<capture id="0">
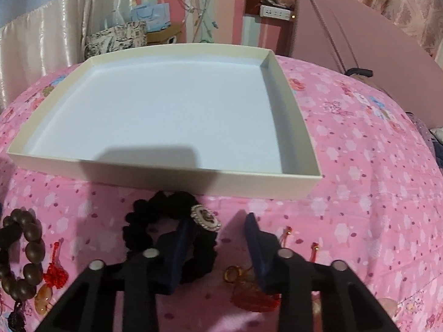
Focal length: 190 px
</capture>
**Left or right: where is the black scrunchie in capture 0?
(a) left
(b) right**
a

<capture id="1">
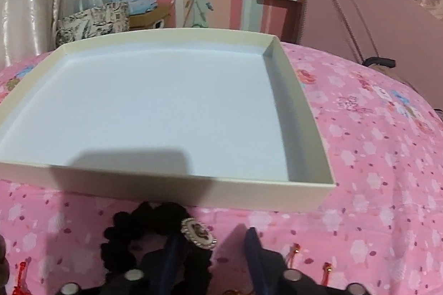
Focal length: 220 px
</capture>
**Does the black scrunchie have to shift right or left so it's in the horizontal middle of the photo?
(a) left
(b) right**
b

